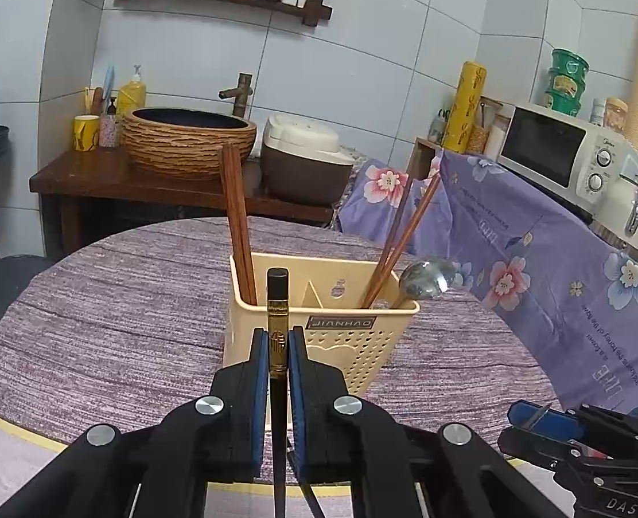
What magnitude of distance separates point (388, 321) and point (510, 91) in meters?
1.287

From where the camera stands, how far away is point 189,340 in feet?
1.226

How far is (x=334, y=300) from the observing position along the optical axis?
0.319 meters

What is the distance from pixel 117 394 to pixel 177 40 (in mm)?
1121

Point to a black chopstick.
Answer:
[278,322]

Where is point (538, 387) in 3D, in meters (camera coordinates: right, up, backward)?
(0.348, -0.200, -0.447)

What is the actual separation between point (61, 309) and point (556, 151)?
1.213 m

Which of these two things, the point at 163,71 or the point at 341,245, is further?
the point at 163,71

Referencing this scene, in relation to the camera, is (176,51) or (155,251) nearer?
(155,251)

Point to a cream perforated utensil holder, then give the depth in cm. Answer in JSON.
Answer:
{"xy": [324, 328], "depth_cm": 24.4}

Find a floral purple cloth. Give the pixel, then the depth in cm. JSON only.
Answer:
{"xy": [536, 254], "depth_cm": 80.1}

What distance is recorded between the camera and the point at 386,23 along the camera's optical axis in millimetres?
1099

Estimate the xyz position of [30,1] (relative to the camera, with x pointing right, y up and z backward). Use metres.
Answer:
(-0.661, 0.619, -0.442)

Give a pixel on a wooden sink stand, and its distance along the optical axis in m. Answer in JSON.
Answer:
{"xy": [144, 187], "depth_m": 0.731}

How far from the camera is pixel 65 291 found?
36.2 cm

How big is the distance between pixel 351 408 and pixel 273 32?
125.1 cm

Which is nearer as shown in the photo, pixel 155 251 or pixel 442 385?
pixel 442 385

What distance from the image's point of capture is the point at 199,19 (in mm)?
924

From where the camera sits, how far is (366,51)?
1.142m

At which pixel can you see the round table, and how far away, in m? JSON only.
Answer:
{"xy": [106, 340], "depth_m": 0.330}

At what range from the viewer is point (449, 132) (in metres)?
1.201

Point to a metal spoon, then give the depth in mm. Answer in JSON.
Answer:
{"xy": [424, 279], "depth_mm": 280}

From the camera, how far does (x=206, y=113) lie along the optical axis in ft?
3.356
